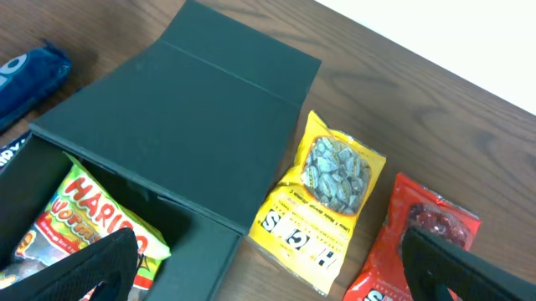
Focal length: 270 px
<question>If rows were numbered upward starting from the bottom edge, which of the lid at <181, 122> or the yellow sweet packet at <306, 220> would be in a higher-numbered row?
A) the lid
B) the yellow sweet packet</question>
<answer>A</answer>
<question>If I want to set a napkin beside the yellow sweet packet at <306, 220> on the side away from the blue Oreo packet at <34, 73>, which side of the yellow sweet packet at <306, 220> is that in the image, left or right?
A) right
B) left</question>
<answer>A</answer>
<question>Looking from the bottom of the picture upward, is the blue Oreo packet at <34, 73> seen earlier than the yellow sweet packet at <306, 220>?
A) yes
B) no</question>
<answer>B</answer>
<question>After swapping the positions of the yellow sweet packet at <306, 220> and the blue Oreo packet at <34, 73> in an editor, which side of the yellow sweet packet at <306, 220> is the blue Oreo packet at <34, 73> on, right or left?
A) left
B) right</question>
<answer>B</answer>
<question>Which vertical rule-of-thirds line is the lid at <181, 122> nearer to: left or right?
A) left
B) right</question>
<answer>A</answer>
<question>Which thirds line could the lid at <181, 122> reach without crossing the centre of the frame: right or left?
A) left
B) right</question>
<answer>A</answer>
